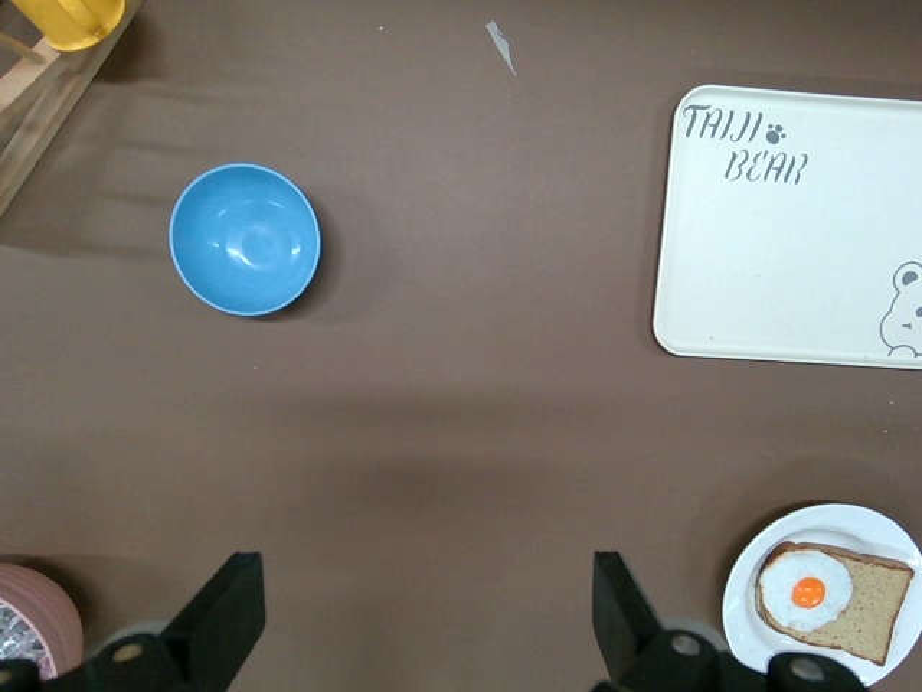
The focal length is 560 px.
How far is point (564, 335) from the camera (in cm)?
56.9
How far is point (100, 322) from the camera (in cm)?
55.2
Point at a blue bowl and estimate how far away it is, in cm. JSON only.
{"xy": [245, 231], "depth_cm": 53.4}
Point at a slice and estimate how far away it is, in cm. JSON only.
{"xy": [862, 627], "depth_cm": 55.5}
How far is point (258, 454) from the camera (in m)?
0.574
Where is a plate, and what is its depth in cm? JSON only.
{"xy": [853, 526], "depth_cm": 57.7}
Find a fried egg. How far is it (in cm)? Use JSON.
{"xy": [804, 584], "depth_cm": 58.1}
